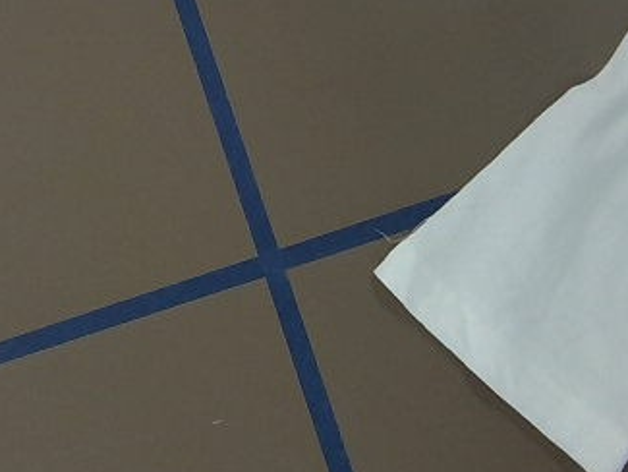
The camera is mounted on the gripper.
What's the camera depth reading for pixel x=422, y=407? I need it in m. Number only. 0.408
Tell me how far it is between pixel x=16, y=2 and pixel x=474, y=281. I need it in m. Number only. 0.257
Depth estimate for pixel x=68, y=335, please. I need it in m. Number only. 0.411
